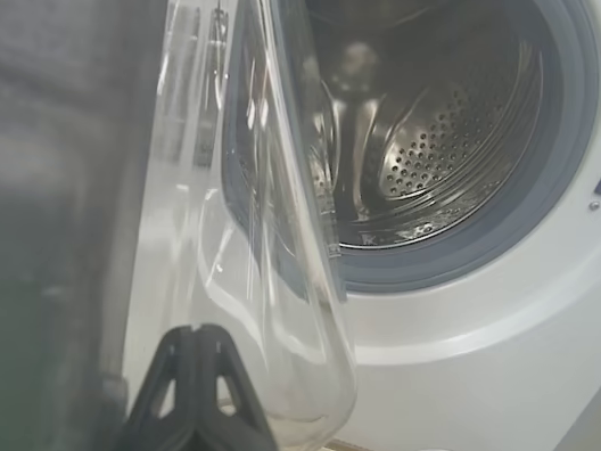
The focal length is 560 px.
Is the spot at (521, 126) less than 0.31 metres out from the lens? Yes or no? no
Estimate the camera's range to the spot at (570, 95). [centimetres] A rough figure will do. 48 centimetres
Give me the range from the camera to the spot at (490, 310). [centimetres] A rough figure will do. 58 centimetres
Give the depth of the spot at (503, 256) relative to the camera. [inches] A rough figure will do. 22 inches
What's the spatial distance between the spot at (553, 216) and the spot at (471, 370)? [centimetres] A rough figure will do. 17 centimetres
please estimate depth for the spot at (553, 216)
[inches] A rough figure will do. 21 inches
